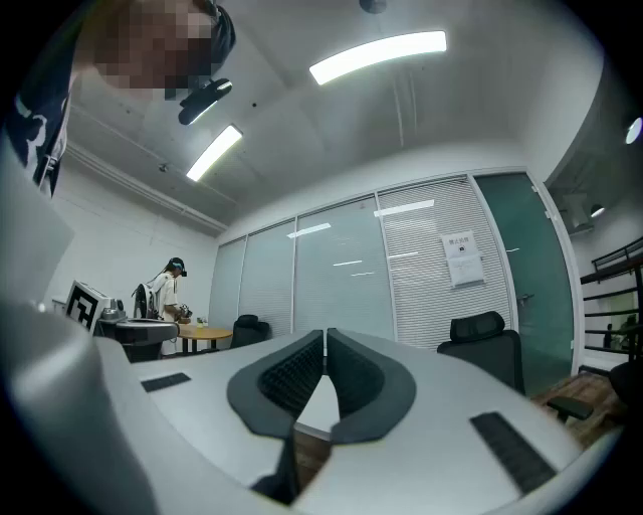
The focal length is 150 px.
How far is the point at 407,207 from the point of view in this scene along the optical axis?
1.45 meters

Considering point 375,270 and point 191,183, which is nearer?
point 375,270

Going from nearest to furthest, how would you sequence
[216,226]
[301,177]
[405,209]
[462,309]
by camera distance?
[462,309], [405,209], [301,177], [216,226]

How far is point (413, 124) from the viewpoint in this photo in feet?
5.08

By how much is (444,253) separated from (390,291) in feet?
1.99

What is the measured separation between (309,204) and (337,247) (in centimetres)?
81.5

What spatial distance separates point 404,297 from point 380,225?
75.5 centimetres

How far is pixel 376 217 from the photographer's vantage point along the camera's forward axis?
1.58 metres

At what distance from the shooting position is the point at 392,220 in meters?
1.49

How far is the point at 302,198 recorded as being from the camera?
2.19m

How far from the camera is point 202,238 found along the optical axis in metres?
2.82

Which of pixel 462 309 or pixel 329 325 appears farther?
pixel 329 325

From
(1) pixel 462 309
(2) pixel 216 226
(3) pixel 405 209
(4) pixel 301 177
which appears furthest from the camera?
(2) pixel 216 226

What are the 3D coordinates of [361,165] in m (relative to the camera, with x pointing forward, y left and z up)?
(1.876, -0.506, 1.231)

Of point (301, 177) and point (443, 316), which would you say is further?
point (301, 177)

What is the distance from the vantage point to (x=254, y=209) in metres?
2.74

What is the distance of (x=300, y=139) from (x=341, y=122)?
0.71m

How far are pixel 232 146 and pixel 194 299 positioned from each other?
9.856 ft

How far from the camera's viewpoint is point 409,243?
134.5 cm

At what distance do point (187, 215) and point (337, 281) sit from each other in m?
3.06

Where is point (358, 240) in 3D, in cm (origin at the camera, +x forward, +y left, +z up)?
(160.2, -36.4, 15.7)

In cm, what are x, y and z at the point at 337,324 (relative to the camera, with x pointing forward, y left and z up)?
(144.3, -12.9, -68.9)

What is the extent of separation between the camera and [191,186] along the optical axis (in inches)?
102.27
